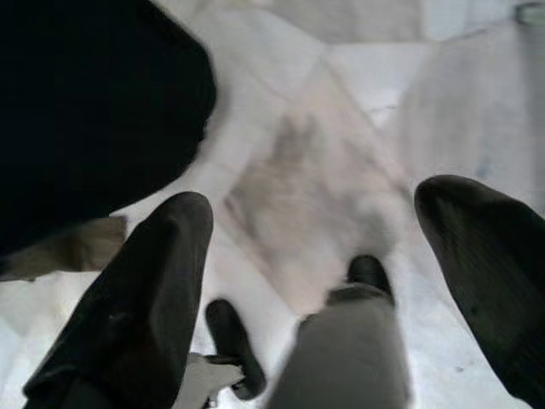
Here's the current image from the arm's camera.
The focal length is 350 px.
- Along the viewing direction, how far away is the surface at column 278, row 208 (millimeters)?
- 618 mm
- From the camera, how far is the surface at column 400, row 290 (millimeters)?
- 556 mm
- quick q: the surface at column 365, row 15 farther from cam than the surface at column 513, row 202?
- Yep
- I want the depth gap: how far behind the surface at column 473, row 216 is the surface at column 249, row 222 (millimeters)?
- 561 mm
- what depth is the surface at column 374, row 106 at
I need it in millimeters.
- 576 mm
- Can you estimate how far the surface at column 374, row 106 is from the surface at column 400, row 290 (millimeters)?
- 305 mm
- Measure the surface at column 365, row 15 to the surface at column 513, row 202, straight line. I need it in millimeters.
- 612 mm
